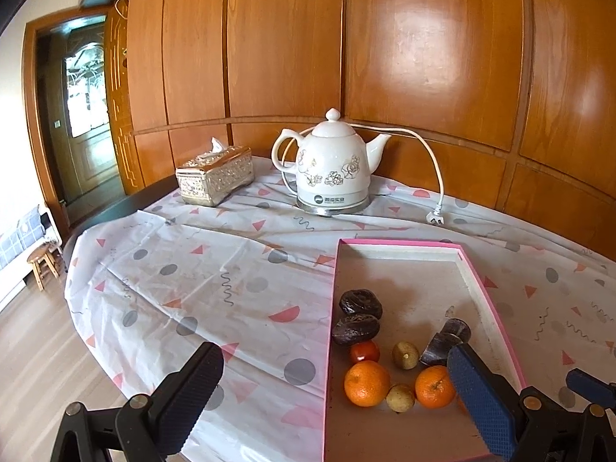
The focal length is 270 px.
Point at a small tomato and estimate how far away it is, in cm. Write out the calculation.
Position in the image: (364, 350)
Endpoints: (349, 353), (379, 351)
Apparent size = sqrt((379 - 349)**2 + (353 - 351)**2) = 30 px
Real size ~ 2.8 cm
Depth = focal length * real size / apparent size = 270 * 2.8 / 30 = 25.2 cm
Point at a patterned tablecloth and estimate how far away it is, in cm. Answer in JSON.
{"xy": [206, 275], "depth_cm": 36.3}
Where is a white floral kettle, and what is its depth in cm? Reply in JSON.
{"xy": [331, 167], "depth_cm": 45.4}
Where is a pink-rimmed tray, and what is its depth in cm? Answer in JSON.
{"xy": [424, 288], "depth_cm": 34.0}
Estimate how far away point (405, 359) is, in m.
0.234
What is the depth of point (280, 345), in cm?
27.0
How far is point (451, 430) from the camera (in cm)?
18.9
